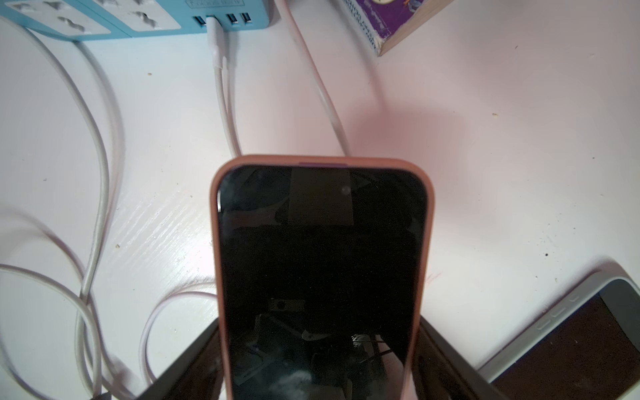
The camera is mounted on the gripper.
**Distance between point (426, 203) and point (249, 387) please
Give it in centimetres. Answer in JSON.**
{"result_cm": 9.5}

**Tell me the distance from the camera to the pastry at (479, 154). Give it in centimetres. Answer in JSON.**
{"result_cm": null}

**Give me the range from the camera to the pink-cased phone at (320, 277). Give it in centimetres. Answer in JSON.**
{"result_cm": 8.3}

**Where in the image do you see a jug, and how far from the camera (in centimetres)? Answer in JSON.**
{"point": null, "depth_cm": null}

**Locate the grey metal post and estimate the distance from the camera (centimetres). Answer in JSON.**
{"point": null, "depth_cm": null}

